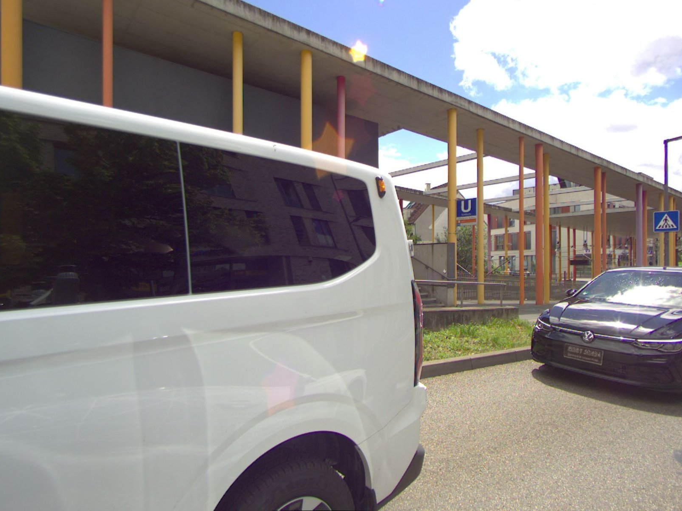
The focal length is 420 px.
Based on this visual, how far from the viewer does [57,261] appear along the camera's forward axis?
1.20 meters

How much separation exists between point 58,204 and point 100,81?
0.42 m

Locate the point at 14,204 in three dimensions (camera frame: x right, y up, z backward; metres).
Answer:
(-0.90, 0.14, -1.12)

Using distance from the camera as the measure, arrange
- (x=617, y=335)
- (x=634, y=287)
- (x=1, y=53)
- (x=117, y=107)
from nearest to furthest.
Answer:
(x=1, y=53) → (x=117, y=107) → (x=617, y=335) → (x=634, y=287)

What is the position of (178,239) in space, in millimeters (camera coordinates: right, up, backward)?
(-553, 53, -1398)

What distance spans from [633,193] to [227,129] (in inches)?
1152

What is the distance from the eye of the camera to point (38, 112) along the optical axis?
127 centimetres

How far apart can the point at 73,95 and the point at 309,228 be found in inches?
38.5

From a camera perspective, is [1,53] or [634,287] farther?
[634,287]

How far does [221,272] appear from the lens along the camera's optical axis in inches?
59.1

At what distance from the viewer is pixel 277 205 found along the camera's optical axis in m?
1.65

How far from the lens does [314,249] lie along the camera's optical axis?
1.76 meters

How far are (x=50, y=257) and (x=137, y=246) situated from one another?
24 centimetres

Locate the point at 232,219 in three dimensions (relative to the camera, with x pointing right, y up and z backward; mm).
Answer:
(-413, 129, -1571)

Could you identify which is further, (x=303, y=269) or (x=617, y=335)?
(x=617, y=335)

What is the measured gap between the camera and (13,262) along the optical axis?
1.09 metres

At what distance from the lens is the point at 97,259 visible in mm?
1235

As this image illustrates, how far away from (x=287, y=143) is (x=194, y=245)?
24.0 inches

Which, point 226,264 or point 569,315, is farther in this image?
point 569,315

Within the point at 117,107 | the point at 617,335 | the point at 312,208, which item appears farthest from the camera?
the point at 617,335

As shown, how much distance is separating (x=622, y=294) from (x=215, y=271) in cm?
756

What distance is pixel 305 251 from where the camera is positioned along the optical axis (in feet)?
5.68

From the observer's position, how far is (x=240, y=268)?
5.37 feet
